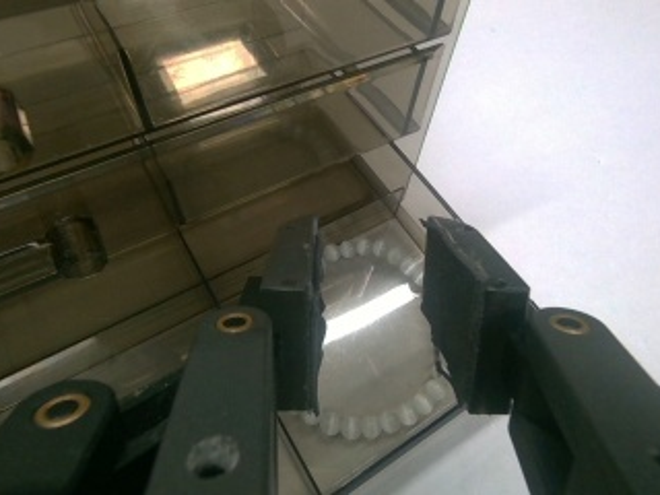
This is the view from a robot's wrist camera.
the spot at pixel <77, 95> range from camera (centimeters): 7.6
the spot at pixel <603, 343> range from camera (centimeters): 6.7
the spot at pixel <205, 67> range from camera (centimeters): 8.7
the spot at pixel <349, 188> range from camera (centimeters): 17.4
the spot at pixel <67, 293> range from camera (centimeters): 14.2
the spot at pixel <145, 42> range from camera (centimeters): 7.7
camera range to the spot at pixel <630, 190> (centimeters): 18.7
